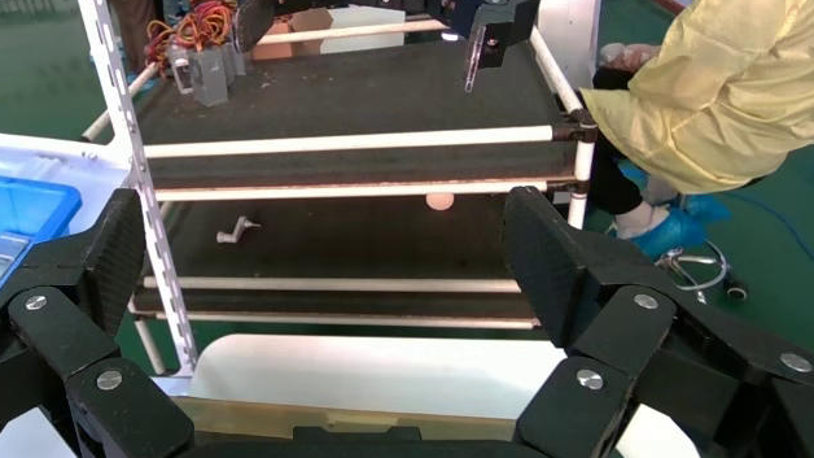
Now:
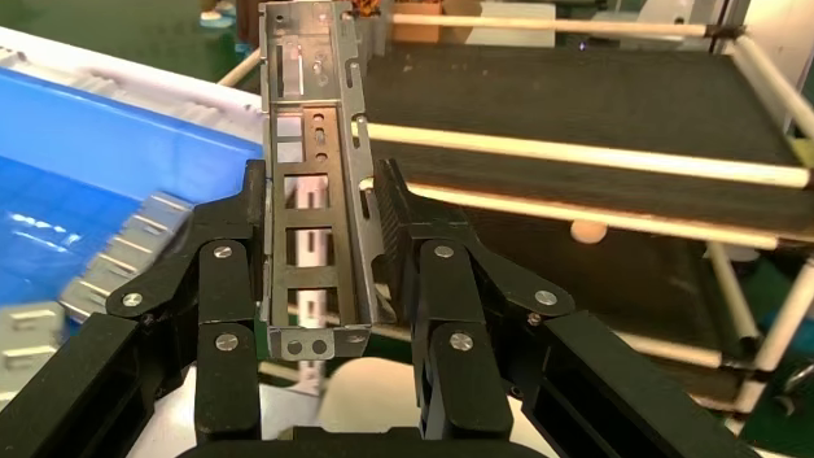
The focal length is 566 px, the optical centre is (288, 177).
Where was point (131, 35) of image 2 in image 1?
[20, 80]
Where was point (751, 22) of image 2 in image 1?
[543, 4]
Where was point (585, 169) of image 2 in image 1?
[403, 151]
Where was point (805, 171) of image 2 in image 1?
[550, 127]
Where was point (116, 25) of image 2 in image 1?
[2, 72]
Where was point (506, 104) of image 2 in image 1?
[344, 105]
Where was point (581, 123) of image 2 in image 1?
[402, 113]
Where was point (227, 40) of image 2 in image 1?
hidden
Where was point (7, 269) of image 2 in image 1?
out of view
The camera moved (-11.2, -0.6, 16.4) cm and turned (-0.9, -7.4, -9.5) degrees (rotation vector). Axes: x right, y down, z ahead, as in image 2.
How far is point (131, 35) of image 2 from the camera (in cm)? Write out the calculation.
In image 1: (20, 80)
Lens distortion: small
Corrected for the turn = (20, 80) rotated by (0.9, 7.4, 9.5) degrees = (123, 41)
Disparity in x = 123 - 131 = -8 px, too small to triangulate
Depth: about 370.9 cm
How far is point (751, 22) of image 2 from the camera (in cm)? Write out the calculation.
In image 1: (543, 4)
Lens distortion: small
Corrected for the turn = (543, 4) rotated by (0.9, 7.4, 9.5) degrees = (667, 35)
Disparity in x = 667 - 751 = -84 px
Pixels from centre = 667 - 288 = 379 px
Depth = (focal length * move right - pixels from centre * move ahead) / disparity = (566 * (-11.2) - 379 * 16.4) / (-84) = (-6339.2 - 6215.6) / (-84) = -12554.8 / (-84) = 149.5 cm
